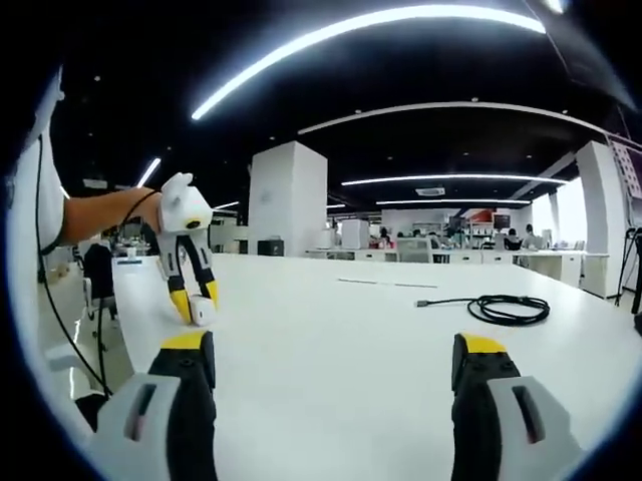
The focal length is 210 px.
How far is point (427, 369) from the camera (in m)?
0.166
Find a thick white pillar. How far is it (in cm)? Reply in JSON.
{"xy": [288, 180], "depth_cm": 348.3}
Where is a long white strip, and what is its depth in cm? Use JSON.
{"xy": [442, 175], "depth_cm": 457.5}
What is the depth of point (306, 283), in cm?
62.2
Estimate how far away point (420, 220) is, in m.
5.646
